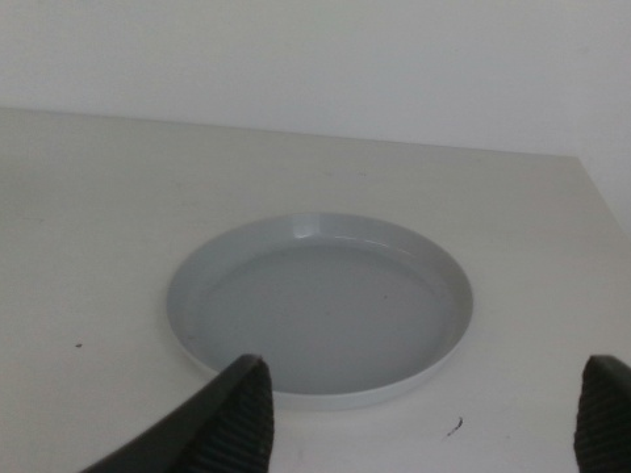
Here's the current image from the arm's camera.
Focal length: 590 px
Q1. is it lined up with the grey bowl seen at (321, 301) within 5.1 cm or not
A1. Nope.

